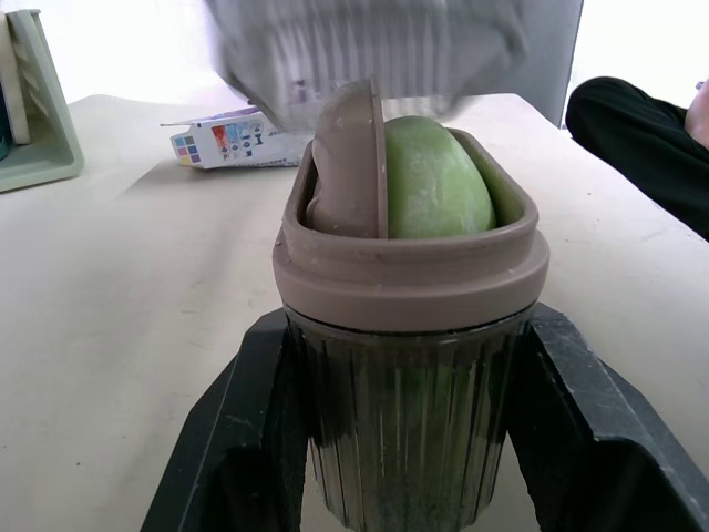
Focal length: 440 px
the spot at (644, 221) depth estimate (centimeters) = 24.0
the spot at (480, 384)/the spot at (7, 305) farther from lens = spot at (7, 305)
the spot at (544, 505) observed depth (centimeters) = 6.7
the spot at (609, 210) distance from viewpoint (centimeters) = 25.4
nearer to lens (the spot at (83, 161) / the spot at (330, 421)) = spot at (330, 421)
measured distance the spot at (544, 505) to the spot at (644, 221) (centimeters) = 22.4
